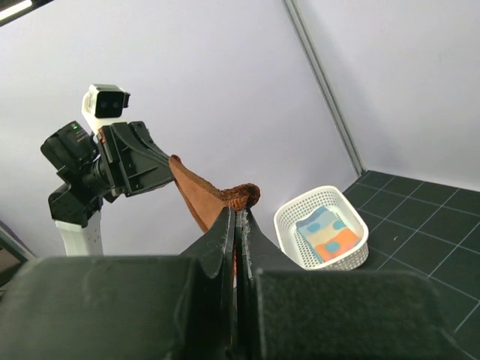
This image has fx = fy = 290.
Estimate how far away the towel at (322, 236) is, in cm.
92.1
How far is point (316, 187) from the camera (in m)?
1.11
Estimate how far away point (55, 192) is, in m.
0.45
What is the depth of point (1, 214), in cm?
74.9
